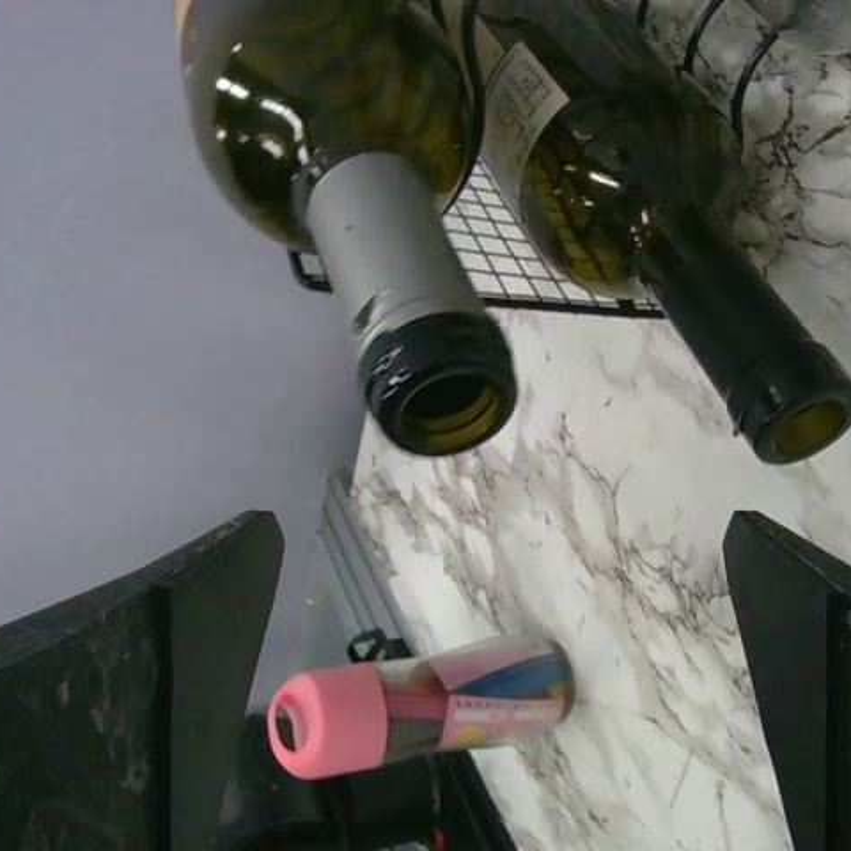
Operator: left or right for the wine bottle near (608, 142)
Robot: right
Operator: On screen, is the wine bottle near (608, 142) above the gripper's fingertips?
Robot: yes
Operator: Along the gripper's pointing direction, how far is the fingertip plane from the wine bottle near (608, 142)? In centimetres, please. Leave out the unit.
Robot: 13.5
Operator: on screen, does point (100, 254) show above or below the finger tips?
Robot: above
